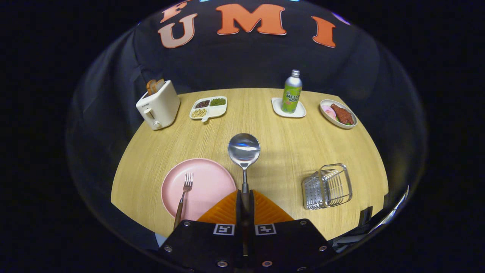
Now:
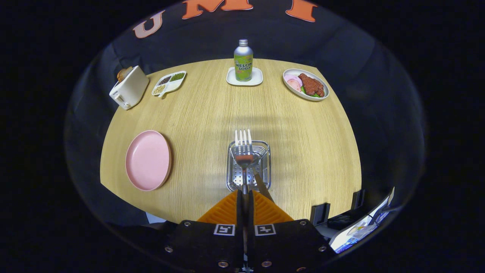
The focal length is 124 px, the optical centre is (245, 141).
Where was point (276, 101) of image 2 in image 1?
[322, 132]
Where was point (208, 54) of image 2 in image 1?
[241, 82]
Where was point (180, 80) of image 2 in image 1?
[223, 106]
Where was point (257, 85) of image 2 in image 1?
[303, 116]
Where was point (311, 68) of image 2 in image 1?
[335, 97]
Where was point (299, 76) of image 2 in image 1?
[331, 107]
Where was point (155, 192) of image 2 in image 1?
hidden
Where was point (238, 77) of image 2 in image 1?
[285, 108]
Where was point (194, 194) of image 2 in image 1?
hidden
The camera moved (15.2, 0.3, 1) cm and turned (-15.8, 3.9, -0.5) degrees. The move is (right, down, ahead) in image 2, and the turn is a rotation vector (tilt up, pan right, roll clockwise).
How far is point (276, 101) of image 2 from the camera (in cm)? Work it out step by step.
Match in image 1: (322, 132)
Lens distortion: too large to triangulate
Depth ≈ 36.6 cm
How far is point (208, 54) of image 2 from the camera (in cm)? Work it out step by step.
Match in image 1: (241, 82)
Lens distortion: too large to triangulate
Depth ≈ 51.6 cm
